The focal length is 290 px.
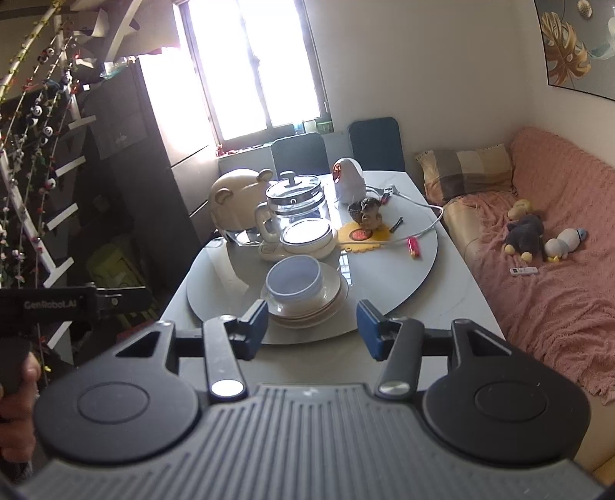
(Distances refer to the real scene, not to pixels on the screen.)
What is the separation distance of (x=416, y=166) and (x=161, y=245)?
76.89 inches

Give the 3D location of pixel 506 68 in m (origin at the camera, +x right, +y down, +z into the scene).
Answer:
(1.403, -1.220, 1.424)

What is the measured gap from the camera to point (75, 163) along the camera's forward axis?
1.16 m

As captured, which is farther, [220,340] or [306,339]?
[306,339]

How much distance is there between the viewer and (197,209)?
178.2 centimetres

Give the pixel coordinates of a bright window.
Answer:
[261, 72]

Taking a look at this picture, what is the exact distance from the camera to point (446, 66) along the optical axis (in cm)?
154.0

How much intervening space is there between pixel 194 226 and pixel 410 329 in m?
1.85

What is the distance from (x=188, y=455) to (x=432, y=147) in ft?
7.02

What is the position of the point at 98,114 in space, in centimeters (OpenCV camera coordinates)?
(-144.6, -84.0, 140.5)

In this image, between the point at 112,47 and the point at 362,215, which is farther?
the point at 112,47

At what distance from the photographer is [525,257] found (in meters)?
1.06

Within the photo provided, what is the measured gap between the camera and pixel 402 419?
0.05 m

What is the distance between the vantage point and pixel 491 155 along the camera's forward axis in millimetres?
1680

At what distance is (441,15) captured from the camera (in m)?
1.35

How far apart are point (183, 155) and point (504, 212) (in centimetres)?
201.8

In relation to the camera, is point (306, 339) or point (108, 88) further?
point (108, 88)

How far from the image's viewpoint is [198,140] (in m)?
1.83
